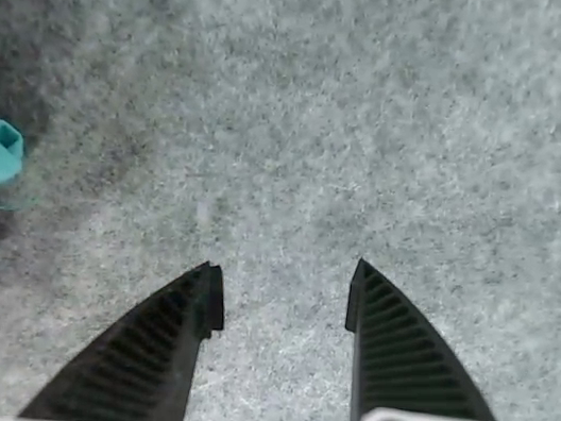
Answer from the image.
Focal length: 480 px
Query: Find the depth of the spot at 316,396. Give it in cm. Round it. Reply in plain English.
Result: From the viewpoint of this photo, the spot at 316,396 is 19 centimeters away.
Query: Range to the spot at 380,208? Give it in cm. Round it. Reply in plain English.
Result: The distance from the camera to the spot at 380,208 is 16 centimeters.
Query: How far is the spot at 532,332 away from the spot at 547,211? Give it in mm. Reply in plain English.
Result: The 3D distance between the spot at 532,332 and the spot at 547,211 comes to 47 millimeters.
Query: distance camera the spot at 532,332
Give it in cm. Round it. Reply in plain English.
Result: Measured from the camera, the spot at 532,332 is 18 centimeters away.
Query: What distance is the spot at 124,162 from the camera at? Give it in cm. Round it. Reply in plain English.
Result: The z-distance from the camera to the spot at 124,162 is 15 centimeters.
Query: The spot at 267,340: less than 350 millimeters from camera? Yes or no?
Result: Yes
